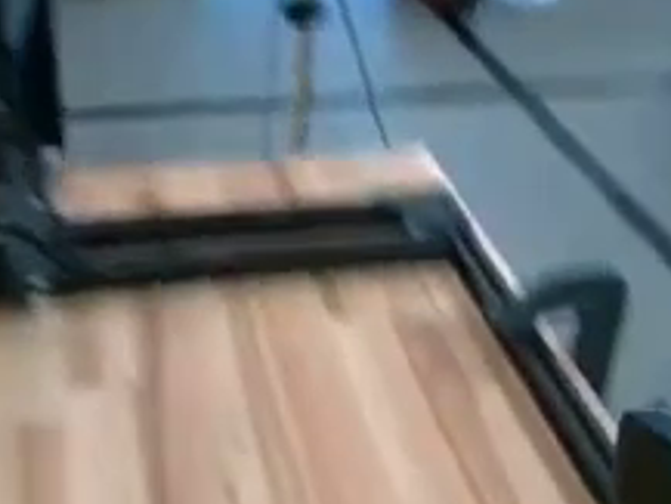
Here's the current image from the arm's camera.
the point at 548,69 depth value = 330.4 centimeters
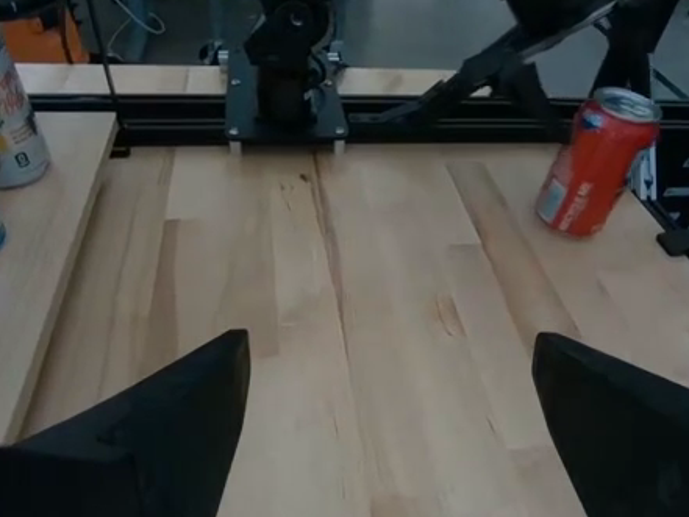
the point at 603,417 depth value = 8.1 centimeters
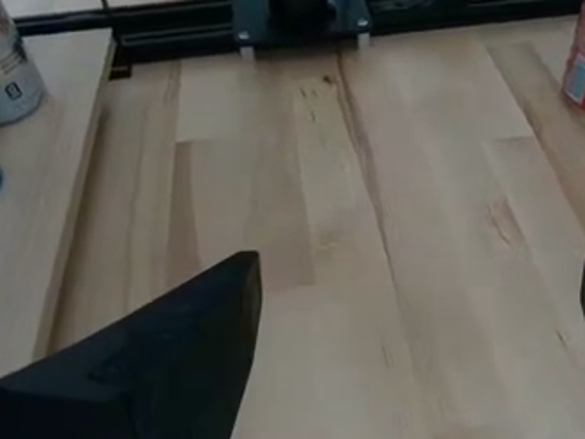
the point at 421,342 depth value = 32.4 centimeters
